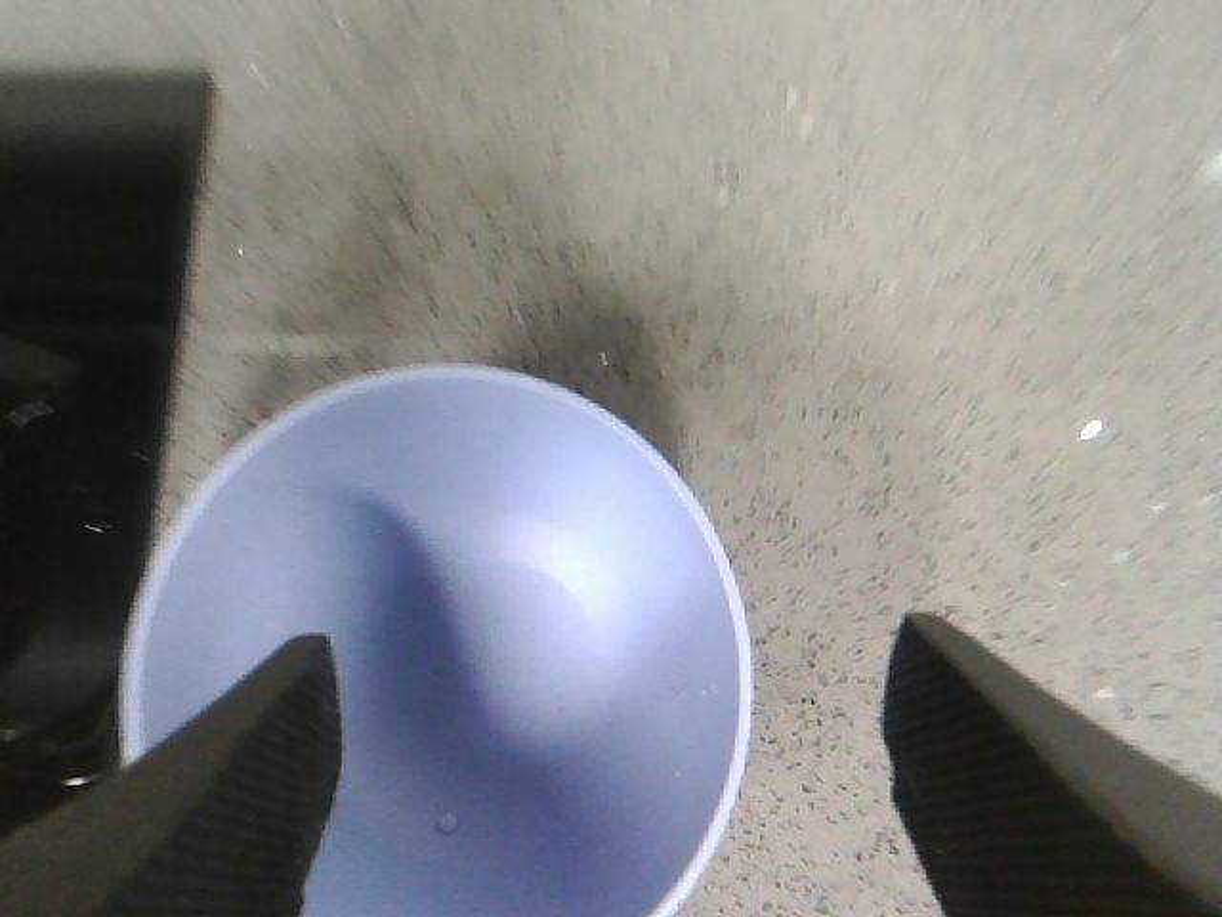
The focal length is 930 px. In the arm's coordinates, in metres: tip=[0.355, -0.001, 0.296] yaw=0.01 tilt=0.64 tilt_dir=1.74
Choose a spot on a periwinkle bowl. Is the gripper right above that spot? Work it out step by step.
Periwinkle bowl: at (440, 629)
Going straight down, the gripper lands at: (681, 695)
Gap right in the image ≈ -0.074 m
Gap up in the image ≈ 0.022 m
Image right, in the arm's axes = (cos(yaw), sin(yaw)) = (cos(0.01), sin(0.01)) = (1.000, 0.010)
Image up, in the arm's axes = (-sin(yaw), cos(yaw)) = (-0.010, 1.000)
Move = gap right × image right + gap up × image up = -0.074 × (1.000, 0.010) + 0.022 × (-0.010, 1.000) = (-0.074, 0.021) m
New position = tip + move = (0.355, -0.001) + (-0.074, 0.021) = (0.281, 0.020) m
Length of the move = √((-0.074)² + 0.021²) = 0.077 m
Lined up (within 0.02 m)? 0.077 ≥ 0.02, so no
